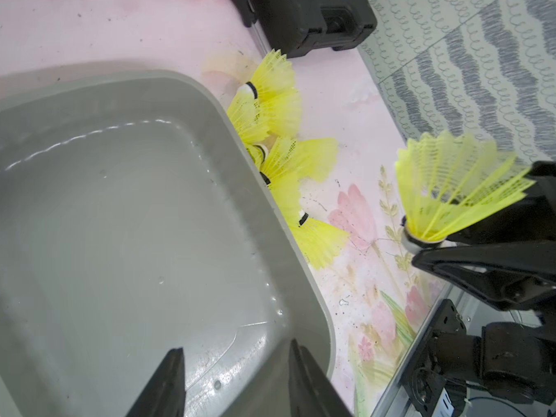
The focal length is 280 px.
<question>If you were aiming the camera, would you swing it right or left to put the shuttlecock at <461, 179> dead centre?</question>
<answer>Right.</answer>
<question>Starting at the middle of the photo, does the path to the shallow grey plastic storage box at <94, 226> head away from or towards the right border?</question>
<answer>Away from.</answer>
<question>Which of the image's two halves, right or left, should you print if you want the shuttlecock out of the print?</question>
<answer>Left.</answer>
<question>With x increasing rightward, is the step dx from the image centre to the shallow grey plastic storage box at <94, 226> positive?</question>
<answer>No.</answer>
